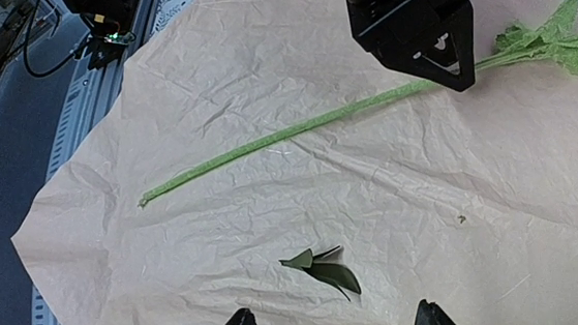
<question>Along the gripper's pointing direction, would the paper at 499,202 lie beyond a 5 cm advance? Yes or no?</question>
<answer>yes</answer>
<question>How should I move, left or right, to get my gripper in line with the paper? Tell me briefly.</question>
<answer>My answer: right.</answer>
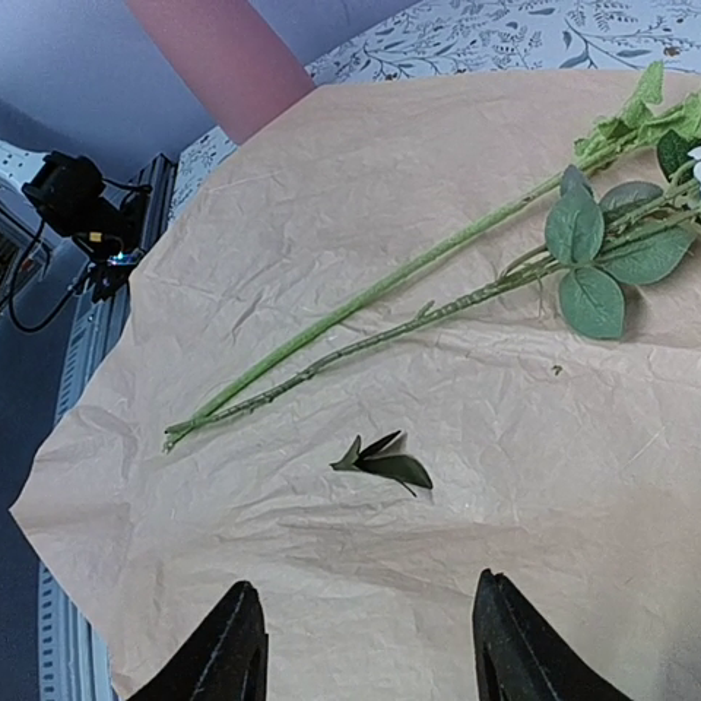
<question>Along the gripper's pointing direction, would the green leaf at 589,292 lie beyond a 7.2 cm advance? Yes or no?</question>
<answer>yes</answer>
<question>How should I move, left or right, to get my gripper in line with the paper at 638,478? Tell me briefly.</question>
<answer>My answer: right.</answer>
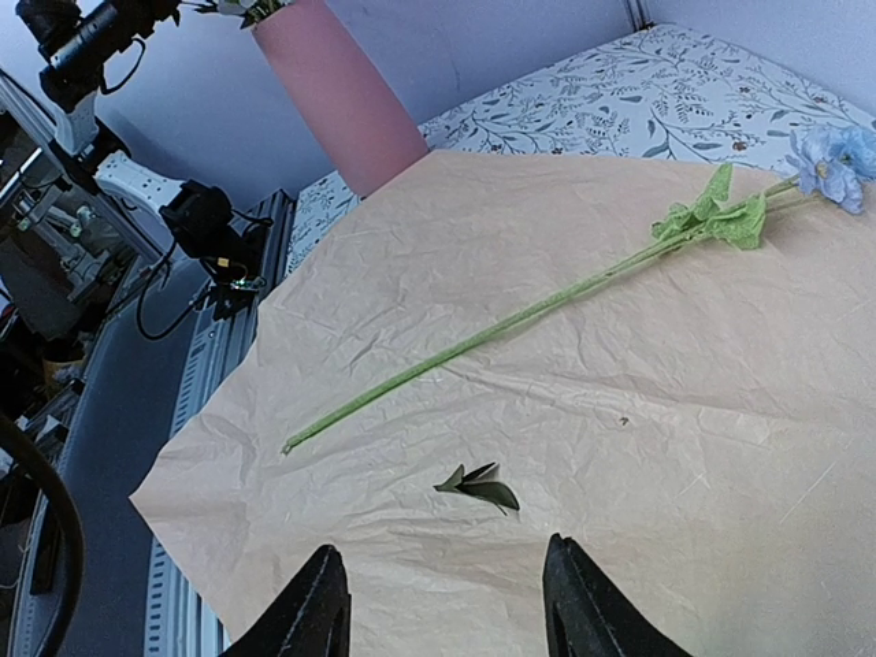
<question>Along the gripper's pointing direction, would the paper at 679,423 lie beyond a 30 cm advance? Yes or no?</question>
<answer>no</answer>
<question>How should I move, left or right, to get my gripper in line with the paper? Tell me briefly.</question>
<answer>My answer: right.</answer>
